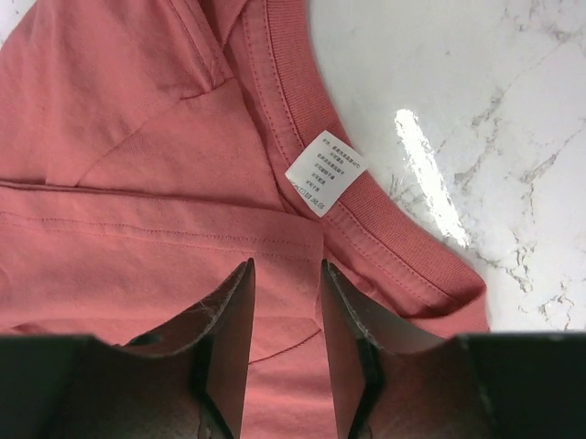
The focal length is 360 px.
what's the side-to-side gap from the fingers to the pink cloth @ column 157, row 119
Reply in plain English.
Estimate: 0.057 m to the left.
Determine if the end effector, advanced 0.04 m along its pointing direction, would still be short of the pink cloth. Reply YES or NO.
YES.
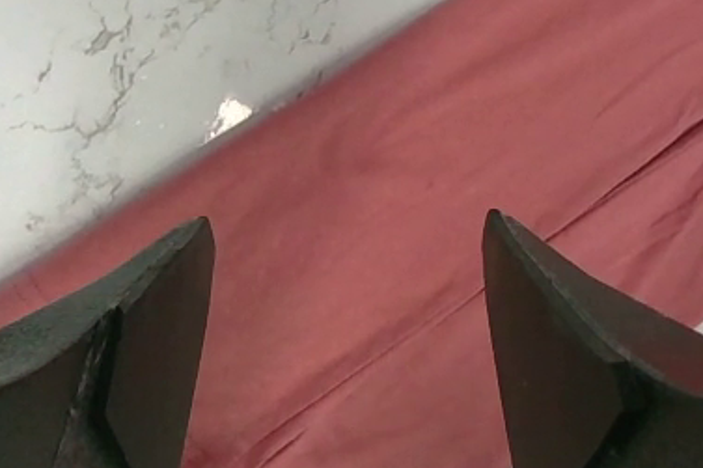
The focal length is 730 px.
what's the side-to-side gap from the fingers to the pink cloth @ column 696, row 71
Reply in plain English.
Estimate: 0.178 m to the right.
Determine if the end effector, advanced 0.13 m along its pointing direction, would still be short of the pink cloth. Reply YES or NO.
YES.
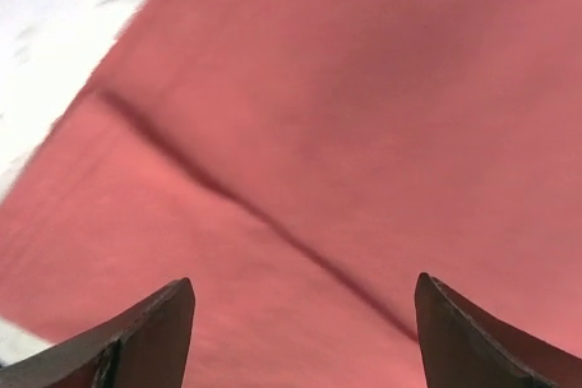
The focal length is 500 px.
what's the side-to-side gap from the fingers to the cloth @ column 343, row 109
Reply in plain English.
Estimate: 0.018 m to the right.
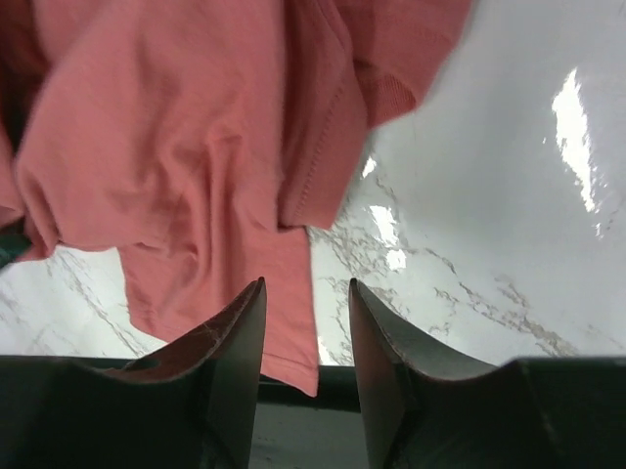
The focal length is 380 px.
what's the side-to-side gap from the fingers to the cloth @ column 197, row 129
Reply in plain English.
Estimate: 0.048 m to the left.
